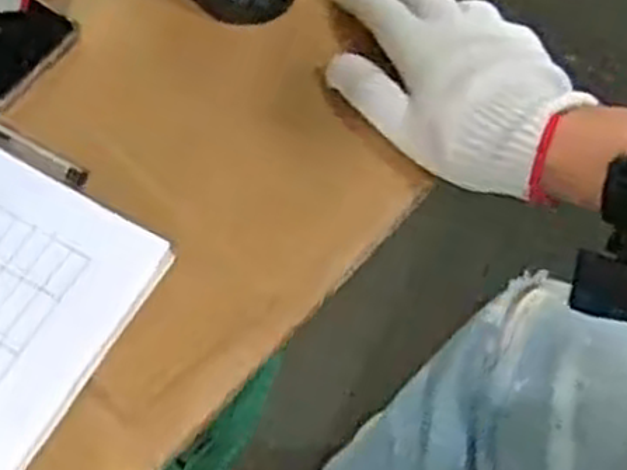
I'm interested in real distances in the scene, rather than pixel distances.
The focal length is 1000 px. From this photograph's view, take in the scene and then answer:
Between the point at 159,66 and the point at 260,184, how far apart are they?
0.301 ft

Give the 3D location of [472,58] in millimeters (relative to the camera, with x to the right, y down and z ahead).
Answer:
(82, -93, 531)

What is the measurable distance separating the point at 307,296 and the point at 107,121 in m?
0.146

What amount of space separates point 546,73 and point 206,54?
182 mm

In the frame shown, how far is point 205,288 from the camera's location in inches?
19.30

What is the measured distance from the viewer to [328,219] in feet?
1.693

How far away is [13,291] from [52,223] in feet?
0.121

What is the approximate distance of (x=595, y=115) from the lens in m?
0.491

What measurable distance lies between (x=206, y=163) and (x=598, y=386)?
10.53 inches

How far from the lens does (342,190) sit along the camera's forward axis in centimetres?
52.4

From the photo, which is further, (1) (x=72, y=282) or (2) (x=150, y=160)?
(2) (x=150, y=160)

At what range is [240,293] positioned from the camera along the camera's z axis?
1.609 ft

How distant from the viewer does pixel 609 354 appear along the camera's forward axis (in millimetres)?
630

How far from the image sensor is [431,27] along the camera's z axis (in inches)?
21.46

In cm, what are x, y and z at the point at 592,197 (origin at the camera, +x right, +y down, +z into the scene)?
(12.8, -1.9, 48.5)

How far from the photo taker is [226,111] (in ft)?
1.788

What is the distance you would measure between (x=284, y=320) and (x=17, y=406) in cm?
13.0

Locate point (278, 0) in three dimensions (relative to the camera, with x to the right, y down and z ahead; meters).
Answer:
(-0.020, -0.133, 0.558)

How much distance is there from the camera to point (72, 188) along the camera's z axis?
0.479m
